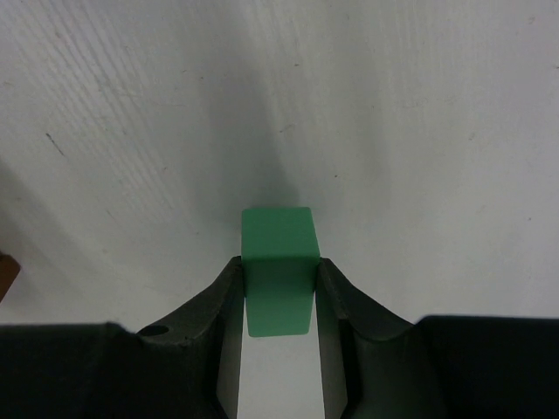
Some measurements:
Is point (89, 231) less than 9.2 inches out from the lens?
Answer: yes
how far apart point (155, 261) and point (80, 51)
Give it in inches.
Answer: 3.5 inches
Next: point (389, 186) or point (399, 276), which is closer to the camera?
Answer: point (389, 186)
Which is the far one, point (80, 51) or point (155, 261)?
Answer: point (155, 261)
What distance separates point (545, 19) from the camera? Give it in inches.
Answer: 5.2 inches
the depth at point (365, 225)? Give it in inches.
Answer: 6.7 inches
